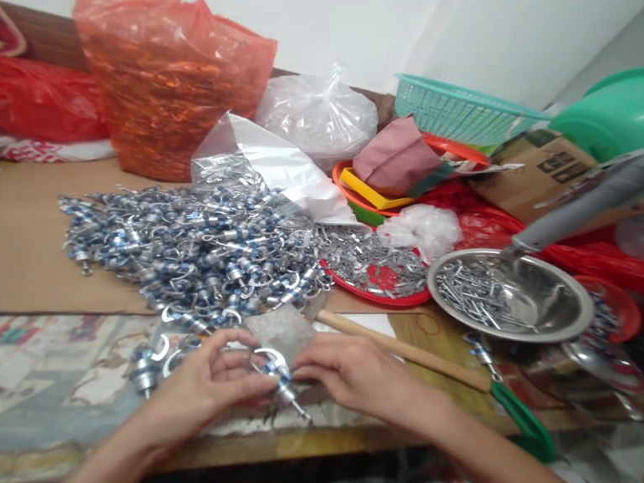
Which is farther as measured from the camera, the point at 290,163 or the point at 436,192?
the point at 436,192

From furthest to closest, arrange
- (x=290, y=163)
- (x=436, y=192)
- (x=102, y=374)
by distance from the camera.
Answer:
(x=436, y=192) > (x=290, y=163) > (x=102, y=374)

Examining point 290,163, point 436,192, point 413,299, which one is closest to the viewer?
point 413,299

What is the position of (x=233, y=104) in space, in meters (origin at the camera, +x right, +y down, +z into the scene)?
(-0.159, -0.326, 0.438)

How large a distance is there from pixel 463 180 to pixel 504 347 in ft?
1.33

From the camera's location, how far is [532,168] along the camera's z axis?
474mm

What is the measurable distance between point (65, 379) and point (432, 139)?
2.182ft

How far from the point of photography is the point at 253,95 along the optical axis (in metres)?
0.46

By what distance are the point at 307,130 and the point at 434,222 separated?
34.9 centimetres

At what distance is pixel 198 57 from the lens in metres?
0.36

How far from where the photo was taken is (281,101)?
0.49 m

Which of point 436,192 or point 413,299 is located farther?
point 436,192

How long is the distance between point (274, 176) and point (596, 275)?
0.63 metres

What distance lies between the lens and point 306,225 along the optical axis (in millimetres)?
480

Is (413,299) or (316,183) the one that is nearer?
(413,299)

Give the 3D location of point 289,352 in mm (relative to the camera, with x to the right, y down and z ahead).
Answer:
(-35, 155, 297)

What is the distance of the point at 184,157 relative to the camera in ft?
1.69

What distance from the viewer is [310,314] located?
14.80 inches

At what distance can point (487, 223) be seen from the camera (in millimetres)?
561

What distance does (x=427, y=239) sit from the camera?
52.1cm

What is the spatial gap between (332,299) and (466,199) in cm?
41.9

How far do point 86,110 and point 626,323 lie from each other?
1.11m

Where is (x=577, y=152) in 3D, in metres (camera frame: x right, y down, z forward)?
(0.427, -0.199, 0.437)
